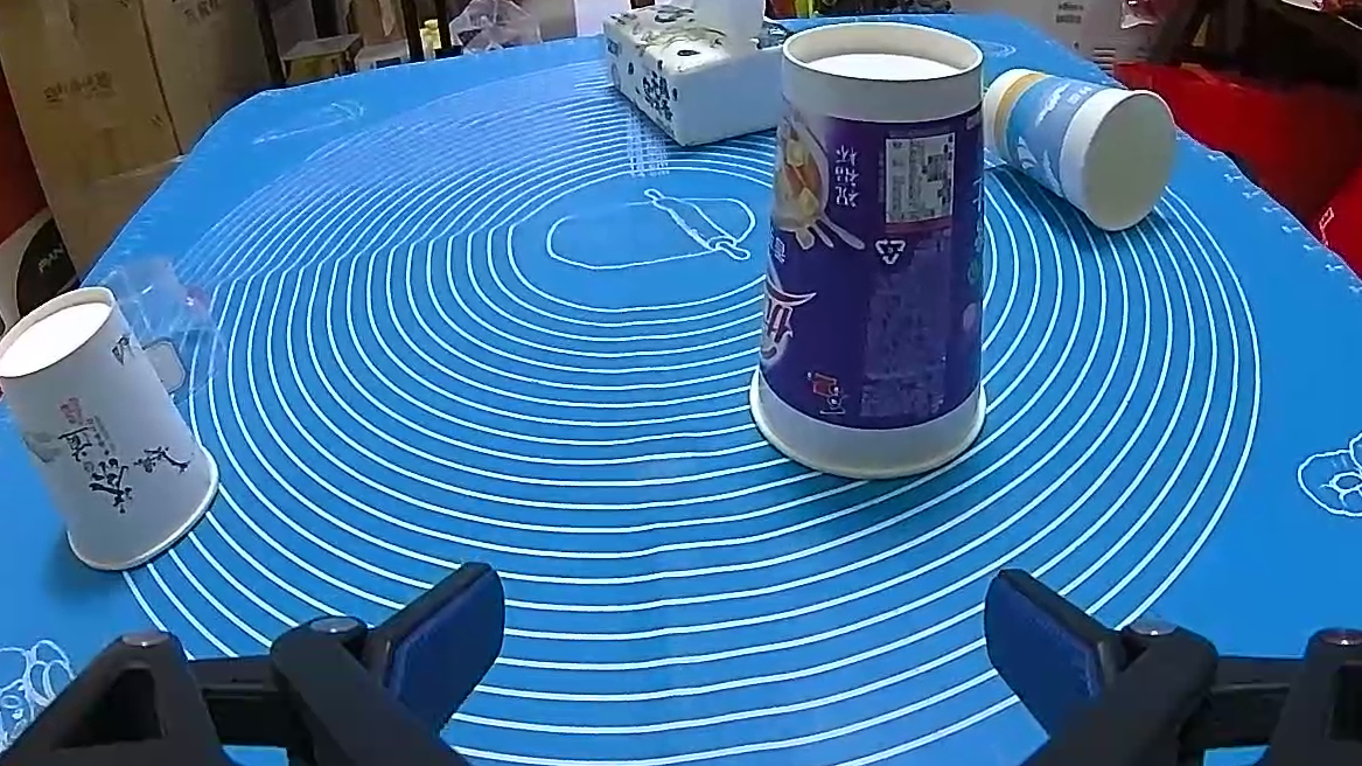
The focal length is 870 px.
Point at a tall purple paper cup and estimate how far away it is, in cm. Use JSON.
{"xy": [874, 260], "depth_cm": 22.7}
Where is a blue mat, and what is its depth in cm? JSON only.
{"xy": [539, 355], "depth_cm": 32.0}
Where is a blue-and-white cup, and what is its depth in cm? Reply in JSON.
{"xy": [1080, 146], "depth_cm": 35.4}
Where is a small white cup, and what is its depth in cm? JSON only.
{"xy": [100, 425], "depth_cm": 21.4}
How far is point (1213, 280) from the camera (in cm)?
34.9
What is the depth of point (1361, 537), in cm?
22.8
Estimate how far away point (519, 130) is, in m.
0.498
